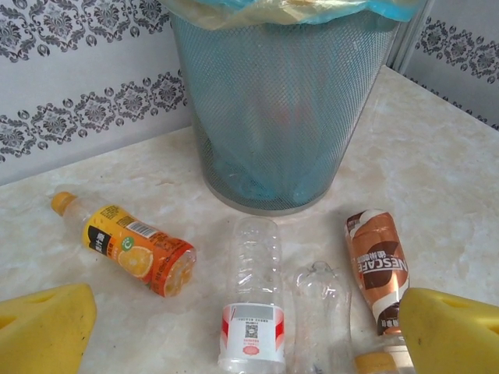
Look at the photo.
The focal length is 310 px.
To get the bin located at x=285, y=118 onto the orange bottle located at x=136, y=249, is the required image direction down or up? Answer: Down.
On the screen, which way vertically is the bin located at x=285, y=118 from the brown bottle located at x=376, y=265? Up or down? Answer: Up.
Imagine someone sliding the bin located at x=285, y=118 over to the orange bottle located at x=136, y=249. Right or left, in the image? Answer: Left.
To get to the brown bottle located at x=376, y=265 in this view, which way must the orange bottle located at x=136, y=249 slide, left or right? Answer: Right.
Is the width of the brown bottle located at x=376, y=265 too great for fingers that open to 1 in? Write 1 for yes and 0 for no. Answer: 1
